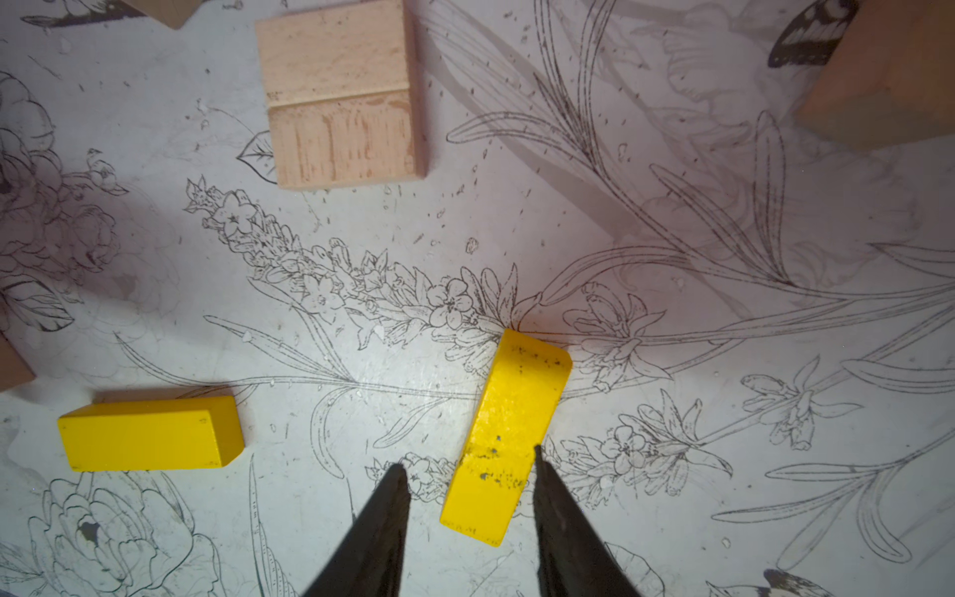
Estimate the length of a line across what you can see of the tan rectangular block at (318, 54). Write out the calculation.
Physical span ~ 6.1 cm
Edges: (260, 62), (412, 42)
Span in pixels = sqrt((412 - 260)**2 + (62 - 42)**2) = 153 px
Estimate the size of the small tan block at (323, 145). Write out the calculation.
Physical span ~ 5.9 cm
Edges: (274, 152), (414, 133)
Span in pixels = sqrt((414 - 274)**2 + (152 - 133)**2) = 141 px
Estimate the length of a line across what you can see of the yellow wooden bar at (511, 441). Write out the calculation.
Physical span ~ 2.8 cm
Edges: (472, 425), (534, 450)
Span in pixels = sqrt((534 - 472)**2 + (450 - 425)**2) = 67 px
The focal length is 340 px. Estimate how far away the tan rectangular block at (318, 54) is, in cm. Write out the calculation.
Distance = focal length * physical span / span in pixels = 340 * 6.1 / 153 = 13.6 cm
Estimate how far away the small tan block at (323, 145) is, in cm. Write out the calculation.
Distance = focal length * physical span / span in pixels = 340 * 5.9 / 141 = 14.2 cm
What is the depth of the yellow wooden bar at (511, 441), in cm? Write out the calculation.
Distance = focal length * physical span / span in pixels = 340 * 2.8 / 67 = 14.2 cm
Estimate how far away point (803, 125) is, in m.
0.125
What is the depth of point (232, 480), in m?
0.184
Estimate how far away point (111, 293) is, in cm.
17.4
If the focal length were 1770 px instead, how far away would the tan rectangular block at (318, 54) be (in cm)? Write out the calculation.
Distance = focal length * physical span / span in pixels = 1770 * 6.1 / 153 = 70.6 cm
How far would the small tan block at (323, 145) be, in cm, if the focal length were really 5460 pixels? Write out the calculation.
Distance = focal length * physical span / span in pixels = 5460 * 5.9 / 141 = 228.5 cm
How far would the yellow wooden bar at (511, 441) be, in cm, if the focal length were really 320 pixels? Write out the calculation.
Distance = focal length * physical span / span in pixels = 320 * 2.8 / 67 = 13.4 cm
